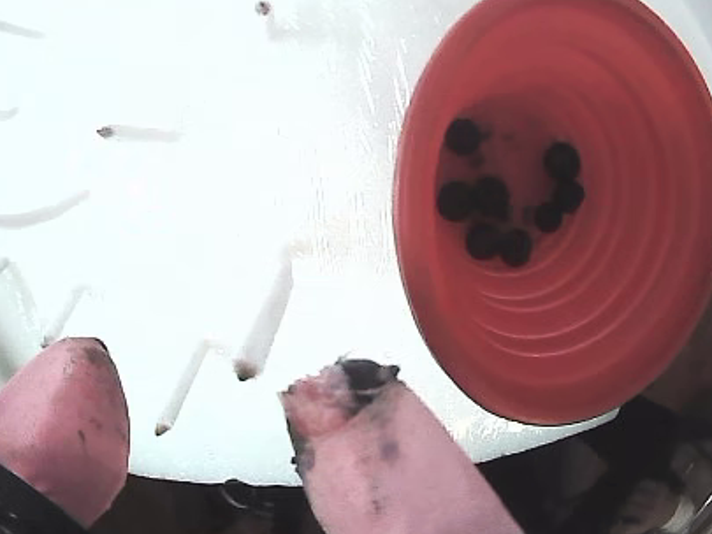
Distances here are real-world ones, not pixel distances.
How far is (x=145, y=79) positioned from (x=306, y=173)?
0.047 m

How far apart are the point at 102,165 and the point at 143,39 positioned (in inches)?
1.32

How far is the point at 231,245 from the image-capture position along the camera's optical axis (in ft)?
0.486

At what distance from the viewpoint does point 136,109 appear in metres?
0.144

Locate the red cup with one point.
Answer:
(607,65)

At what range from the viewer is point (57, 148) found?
14.1 centimetres

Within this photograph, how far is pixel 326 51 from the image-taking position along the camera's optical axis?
0.152 m

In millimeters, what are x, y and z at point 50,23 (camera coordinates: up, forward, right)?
(61, 140, -76)

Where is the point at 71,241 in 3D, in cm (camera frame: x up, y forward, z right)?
(0.6, 14.2, -7.0)

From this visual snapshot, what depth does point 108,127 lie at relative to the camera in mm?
143

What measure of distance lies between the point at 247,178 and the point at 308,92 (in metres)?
0.026

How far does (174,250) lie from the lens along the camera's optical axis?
5.76 inches

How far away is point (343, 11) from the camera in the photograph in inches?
6.01

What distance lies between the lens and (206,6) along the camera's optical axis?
147mm

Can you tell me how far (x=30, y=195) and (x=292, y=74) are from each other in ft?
0.238
